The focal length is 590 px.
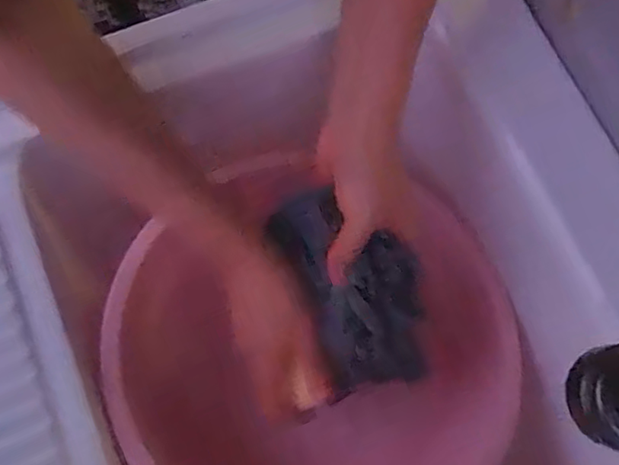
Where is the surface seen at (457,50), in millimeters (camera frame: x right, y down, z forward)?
(116, -143, 466)

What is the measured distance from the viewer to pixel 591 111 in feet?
1.431

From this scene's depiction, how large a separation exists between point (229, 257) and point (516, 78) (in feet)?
0.842

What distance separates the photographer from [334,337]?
1.361 ft

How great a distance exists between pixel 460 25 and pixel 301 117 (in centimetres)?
15.9

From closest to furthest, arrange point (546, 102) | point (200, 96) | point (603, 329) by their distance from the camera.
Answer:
point (603, 329), point (546, 102), point (200, 96)

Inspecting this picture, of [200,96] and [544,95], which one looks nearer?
[544,95]

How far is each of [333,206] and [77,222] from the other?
0.721ft

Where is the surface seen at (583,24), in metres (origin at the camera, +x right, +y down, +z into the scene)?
(0.192, -0.146, 0.417)

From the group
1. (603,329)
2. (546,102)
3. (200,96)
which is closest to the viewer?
(603,329)

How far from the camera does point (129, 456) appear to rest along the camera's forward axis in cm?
40.4

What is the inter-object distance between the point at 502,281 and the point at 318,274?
0.548 feet

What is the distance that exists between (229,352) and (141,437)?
165 millimetres

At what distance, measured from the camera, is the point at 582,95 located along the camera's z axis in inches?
17.30

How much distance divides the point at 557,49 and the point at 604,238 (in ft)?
0.484

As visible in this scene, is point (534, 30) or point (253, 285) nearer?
point (253, 285)

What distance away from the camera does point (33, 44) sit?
342 millimetres

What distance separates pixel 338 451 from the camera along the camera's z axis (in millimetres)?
542

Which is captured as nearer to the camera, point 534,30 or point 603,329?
point 603,329

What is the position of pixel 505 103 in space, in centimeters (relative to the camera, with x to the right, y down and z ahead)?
(14.9, -9.8, 45.1)

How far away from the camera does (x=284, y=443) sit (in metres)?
0.553

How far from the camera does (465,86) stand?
0.466 m

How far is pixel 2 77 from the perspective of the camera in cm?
35.4
